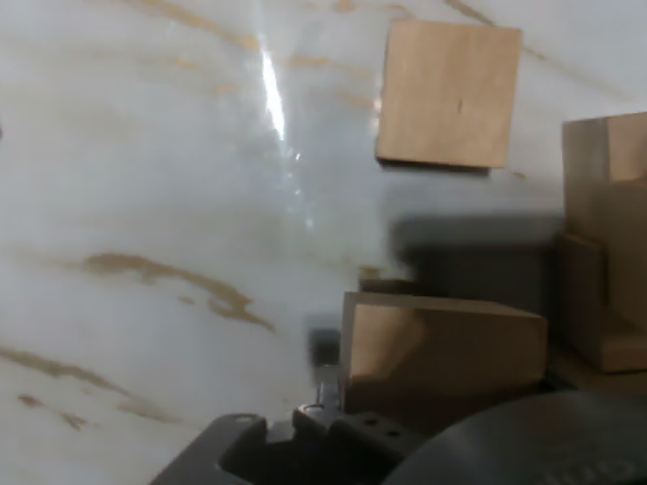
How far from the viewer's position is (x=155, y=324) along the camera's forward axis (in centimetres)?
34.2

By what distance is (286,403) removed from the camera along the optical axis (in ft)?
1.144

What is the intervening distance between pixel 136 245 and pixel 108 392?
86mm

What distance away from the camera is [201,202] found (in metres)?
0.333

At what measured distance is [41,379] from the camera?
1.131 feet

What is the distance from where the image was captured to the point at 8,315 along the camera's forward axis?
0.340 metres

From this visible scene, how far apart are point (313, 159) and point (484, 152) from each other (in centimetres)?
9.7

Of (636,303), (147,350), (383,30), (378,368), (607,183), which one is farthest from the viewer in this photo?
(147,350)

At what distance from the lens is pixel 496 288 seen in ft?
1.121

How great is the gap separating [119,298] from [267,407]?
104 mm

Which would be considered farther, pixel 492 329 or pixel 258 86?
pixel 258 86

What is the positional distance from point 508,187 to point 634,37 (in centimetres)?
10.1

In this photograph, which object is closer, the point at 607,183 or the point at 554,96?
the point at 607,183

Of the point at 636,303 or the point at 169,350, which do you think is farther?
the point at 169,350

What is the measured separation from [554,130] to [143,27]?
0.737 feet

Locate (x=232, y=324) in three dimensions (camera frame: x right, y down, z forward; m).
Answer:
(-0.051, 0.046, 0.342)

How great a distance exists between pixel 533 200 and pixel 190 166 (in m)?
0.188

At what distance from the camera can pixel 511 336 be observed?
7.07 inches

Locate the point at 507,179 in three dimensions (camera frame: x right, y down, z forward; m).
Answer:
(0.101, -0.034, 0.333)

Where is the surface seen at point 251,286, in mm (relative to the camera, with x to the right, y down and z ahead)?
(-40, 24, 340)

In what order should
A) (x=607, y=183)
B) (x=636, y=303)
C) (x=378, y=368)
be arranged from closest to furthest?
(x=378, y=368) → (x=636, y=303) → (x=607, y=183)

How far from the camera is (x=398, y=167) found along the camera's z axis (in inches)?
13.06

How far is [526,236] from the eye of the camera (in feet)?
1.108
